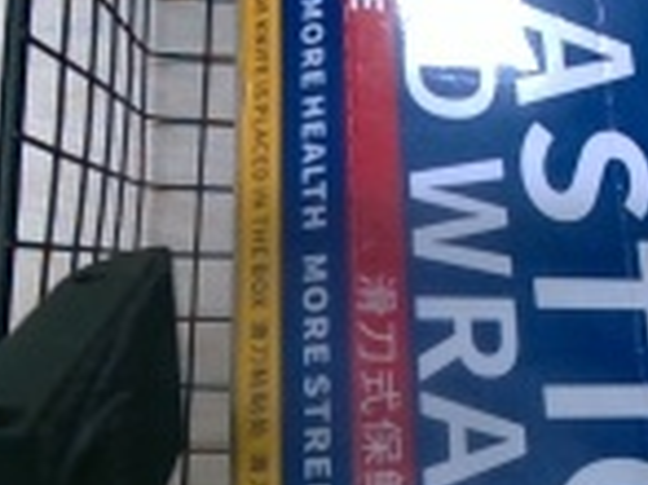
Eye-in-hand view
**Question:** please estimate depth for the spot at (420,403)
Use inches. No need to be exact. Leave out the unit.
**Answer:** 3

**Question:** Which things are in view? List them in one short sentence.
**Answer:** A printed blue wrap box, a dark wire grid and a dark gripper finger are in view.

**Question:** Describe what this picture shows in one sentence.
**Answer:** A close-up shows a blue box with white lettering and red and yellow stripes beside a dark wire grid, with a dark gripper finger at the lower left.

**Question:** How far does the camera sit from the spot at (350,99)? Use inches. No need to be exact. Leave out the unit.
**Answer:** 4

**Question:** What depth would a depth sensor at the camera report for the plastic wrap box seen at (504,271)? Use inches. No need to be exact. Leave out the unit.
**Answer:** 4

**Question:** From the spot at (213,116), how far is the spot at (350,99)? Use inches. No need to be exact. Leave out the unit.
**Answer:** 4

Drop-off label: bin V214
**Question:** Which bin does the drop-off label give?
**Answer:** Bin V214

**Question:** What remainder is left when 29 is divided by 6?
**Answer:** The remainder is 5.

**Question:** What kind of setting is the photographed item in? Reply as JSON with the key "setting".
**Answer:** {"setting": "against or inside a dark wire grid, like a wire basket"}

